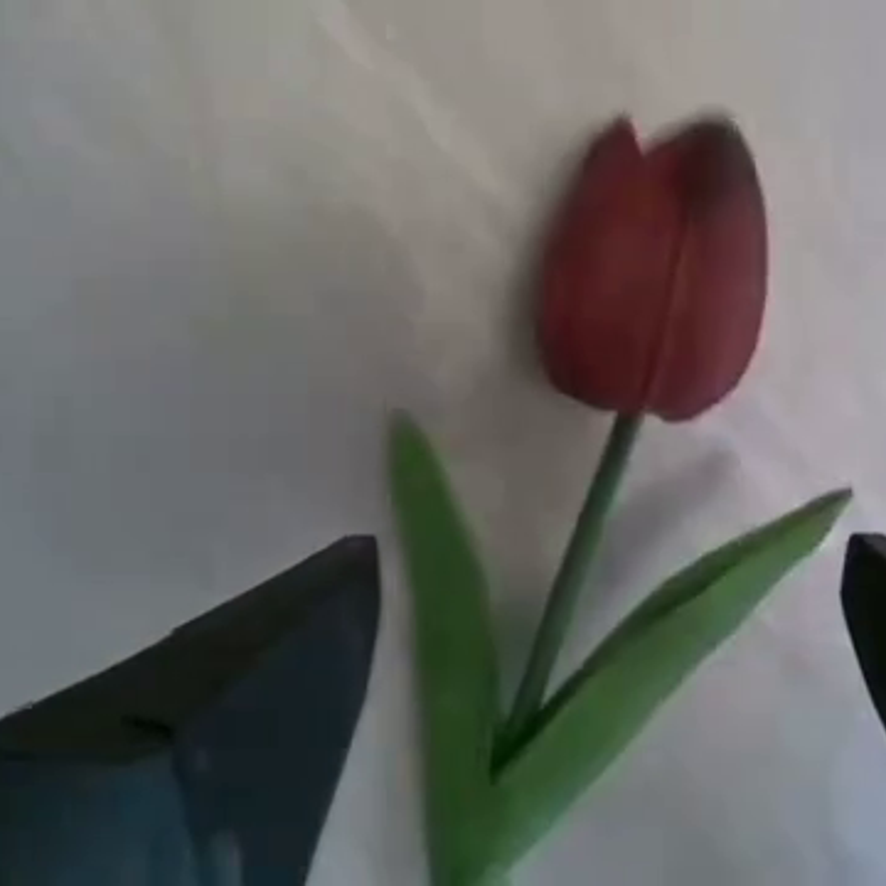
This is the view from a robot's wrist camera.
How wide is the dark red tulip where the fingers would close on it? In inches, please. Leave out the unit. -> 1.6
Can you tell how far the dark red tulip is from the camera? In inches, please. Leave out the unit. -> 5.4
